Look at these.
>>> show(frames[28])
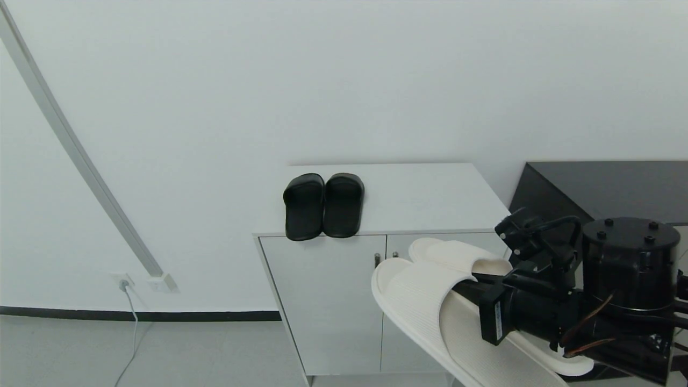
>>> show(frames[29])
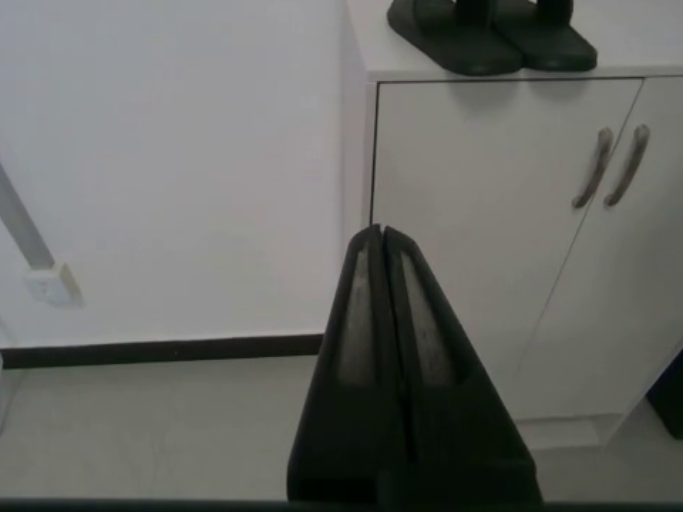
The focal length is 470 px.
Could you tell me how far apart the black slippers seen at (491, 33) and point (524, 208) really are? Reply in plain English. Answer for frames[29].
Straight line: 6.3 inches.
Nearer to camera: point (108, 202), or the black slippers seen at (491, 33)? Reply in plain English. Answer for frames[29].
Closer: the black slippers seen at (491, 33)
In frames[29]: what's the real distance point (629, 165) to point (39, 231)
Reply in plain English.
They're about 31.2 inches apart.
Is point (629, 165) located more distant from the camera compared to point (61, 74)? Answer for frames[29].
no
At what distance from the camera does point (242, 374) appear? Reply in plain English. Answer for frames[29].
Somewhere near 36.0 inches.
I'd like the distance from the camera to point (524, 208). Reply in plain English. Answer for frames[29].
Depth: 17.5 inches.
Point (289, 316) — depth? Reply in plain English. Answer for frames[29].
Estimated at 34.6 inches.
